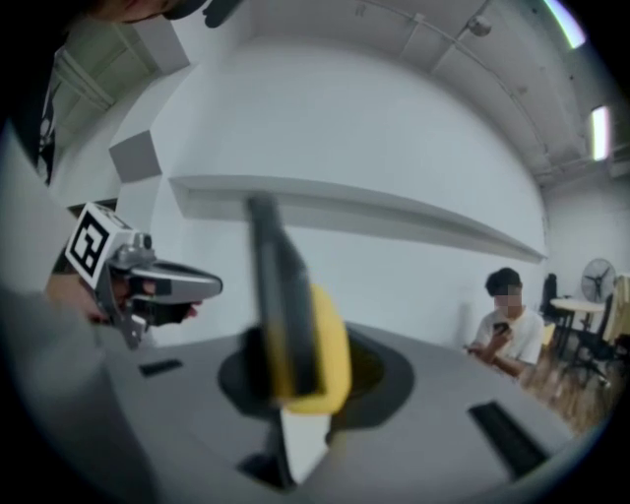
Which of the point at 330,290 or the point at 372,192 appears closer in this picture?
the point at 372,192

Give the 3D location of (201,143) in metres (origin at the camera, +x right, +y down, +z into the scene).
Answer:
(-0.494, -0.449, 0.454)

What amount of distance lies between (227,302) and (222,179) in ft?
1.787

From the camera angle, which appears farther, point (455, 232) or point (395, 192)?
point (455, 232)

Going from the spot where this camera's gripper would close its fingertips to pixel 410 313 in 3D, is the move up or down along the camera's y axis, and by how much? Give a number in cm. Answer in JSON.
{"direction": "down", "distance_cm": 30.6}

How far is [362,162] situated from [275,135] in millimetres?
365

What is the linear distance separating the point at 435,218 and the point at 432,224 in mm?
45

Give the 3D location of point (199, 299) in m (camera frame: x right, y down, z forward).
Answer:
(-0.139, 0.060, 0.142)

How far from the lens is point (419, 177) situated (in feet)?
1.830

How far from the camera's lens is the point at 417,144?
1.879ft

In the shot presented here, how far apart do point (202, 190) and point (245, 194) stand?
24.7 cm

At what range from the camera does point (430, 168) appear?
571 mm

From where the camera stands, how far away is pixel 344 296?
667 millimetres

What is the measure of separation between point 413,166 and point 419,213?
0.856ft

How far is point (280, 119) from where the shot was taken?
49.6 centimetres

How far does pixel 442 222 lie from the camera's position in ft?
2.453

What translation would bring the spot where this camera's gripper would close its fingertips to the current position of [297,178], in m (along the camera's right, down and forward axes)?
(-0.063, -0.303, 0.392)

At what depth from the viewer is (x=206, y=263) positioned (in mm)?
605

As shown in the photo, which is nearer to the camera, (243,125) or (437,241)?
(243,125)

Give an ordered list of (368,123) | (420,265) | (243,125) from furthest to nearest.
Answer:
1. (420,265)
2. (368,123)
3. (243,125)

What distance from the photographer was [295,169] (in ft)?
1.624

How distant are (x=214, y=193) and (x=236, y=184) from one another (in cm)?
17.1

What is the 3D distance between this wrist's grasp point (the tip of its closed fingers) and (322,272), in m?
0.559

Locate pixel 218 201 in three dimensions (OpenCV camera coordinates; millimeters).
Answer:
(-477, -227, 617)

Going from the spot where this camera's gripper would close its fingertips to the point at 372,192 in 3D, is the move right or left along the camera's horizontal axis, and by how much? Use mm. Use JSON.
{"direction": "right", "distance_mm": 227}

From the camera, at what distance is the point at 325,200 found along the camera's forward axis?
0.673 m

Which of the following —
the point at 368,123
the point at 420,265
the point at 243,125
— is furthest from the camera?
the point at 420,265
